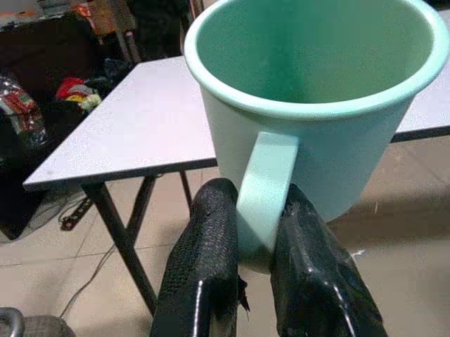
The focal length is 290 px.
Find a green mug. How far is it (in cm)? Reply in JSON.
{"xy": [310, 83], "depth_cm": 14.6}
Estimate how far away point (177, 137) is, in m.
0.437
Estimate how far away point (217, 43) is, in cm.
11.3
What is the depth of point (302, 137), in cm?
7.8
